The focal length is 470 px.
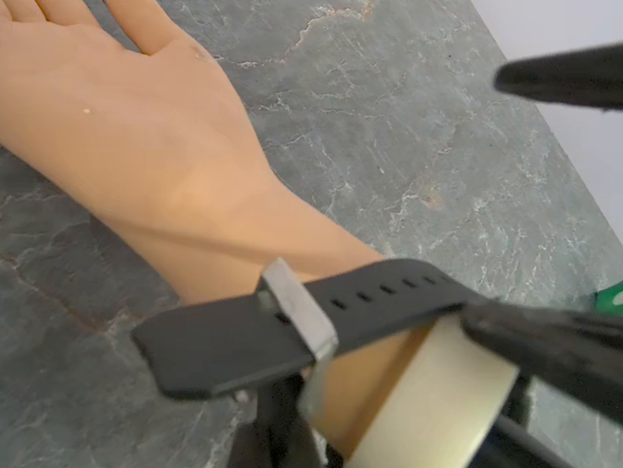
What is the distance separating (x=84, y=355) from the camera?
0.148 m

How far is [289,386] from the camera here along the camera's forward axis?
0.275ft

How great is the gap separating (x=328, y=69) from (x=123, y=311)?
0.680ft

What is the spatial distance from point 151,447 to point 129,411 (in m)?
0.012

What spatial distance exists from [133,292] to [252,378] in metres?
0.108

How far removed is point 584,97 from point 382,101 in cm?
25.8

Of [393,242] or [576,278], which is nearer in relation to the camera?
[393,242]

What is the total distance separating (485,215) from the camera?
0.364m

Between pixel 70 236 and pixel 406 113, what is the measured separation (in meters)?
0.259

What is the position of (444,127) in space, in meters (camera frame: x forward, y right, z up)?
(0.380, 0.103, 0.080)

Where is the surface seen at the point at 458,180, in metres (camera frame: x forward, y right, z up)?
(0.358, 0.106, 0.039)

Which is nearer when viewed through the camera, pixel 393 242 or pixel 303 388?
pixel 303 388

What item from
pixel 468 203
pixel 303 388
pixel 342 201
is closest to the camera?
pixel 303 388

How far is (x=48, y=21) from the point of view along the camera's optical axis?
15.6 centimetres

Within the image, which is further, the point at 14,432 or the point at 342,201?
the point at 342,201

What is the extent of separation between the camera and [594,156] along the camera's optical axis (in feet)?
1.802

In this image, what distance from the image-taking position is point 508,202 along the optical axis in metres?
0.398

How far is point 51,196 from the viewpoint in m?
0.157

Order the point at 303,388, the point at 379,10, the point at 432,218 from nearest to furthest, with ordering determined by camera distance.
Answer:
the point at 303,388
the point at 432,218
the point at 379,10

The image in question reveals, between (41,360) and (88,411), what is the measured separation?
0.020m

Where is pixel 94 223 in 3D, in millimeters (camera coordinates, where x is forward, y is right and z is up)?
(165, -80, 4)

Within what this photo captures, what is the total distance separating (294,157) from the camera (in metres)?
0.250

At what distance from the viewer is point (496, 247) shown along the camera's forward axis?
35.4 centimetres
